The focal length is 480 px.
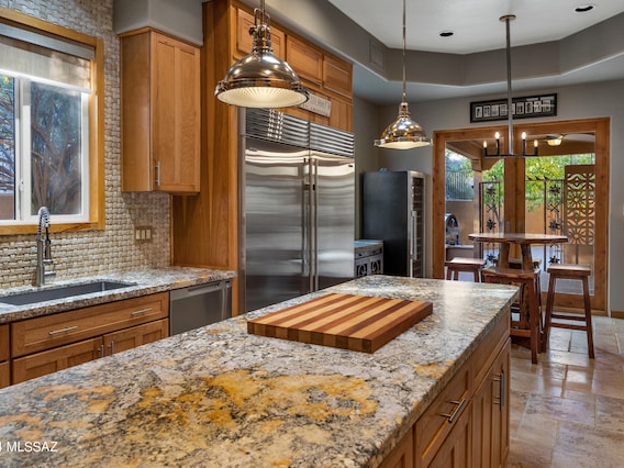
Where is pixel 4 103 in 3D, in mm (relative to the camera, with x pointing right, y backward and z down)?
(-1775, -2768, -753)

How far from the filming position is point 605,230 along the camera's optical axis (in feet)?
18.7

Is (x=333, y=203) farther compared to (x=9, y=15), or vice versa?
(x=333, y=203)

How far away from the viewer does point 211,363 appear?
134 centimetres

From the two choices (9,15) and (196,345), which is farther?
(9,15)

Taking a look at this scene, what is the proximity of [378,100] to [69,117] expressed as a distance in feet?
14.2

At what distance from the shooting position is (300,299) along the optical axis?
2199 millimetres

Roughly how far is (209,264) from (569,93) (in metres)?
4.87

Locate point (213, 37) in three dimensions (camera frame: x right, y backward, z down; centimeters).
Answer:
(-69, -337, -138)

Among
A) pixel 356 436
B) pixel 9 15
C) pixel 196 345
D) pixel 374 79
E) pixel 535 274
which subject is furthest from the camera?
pixel 374 79

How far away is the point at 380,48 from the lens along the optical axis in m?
5.24

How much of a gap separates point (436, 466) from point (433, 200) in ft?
18.2

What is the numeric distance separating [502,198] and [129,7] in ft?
16.3

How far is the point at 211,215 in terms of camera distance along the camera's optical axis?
11.2 ft

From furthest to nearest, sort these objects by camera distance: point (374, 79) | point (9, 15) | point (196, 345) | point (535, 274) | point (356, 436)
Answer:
point (374, 79) > point (535, 274) > point (9, 15) > point (196, 345) > point (356, 436)

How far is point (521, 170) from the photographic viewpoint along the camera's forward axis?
6152 millimetres

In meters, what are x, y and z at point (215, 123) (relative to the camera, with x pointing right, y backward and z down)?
(-0.68, -3.37, -0.78)

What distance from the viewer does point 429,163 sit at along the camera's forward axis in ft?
21.4

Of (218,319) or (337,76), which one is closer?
(218,319)

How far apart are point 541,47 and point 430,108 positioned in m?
1.58

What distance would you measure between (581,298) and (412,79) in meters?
3.37

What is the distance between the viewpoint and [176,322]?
288cm

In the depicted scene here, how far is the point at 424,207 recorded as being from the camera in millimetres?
6458
